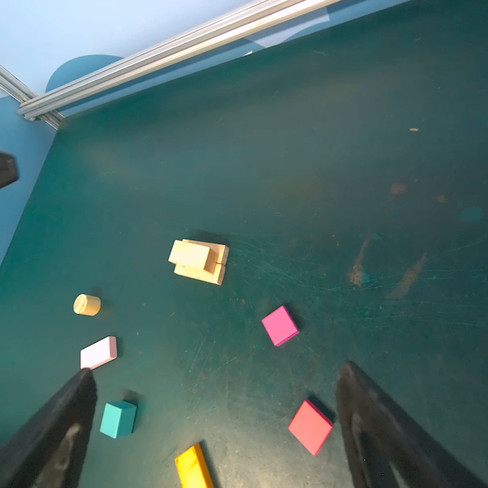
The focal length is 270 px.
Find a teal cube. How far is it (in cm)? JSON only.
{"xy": [118, 421], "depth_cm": 34.6}
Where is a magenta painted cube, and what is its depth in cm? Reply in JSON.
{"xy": [280, 327], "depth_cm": 30.8}
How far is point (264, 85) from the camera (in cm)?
47.5
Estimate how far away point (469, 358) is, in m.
0.24
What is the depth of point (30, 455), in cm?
6.4
